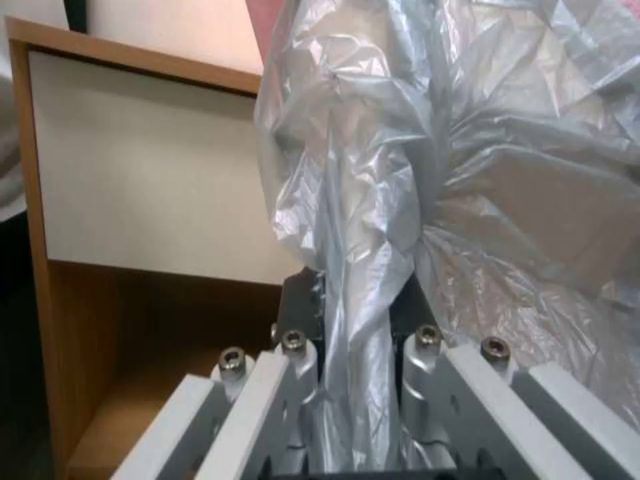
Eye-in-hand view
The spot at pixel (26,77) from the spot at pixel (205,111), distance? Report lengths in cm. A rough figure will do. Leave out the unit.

15

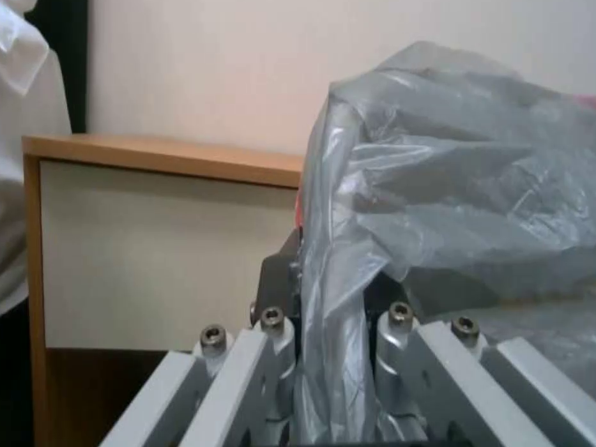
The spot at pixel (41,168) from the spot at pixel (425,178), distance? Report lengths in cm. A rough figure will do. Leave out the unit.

35

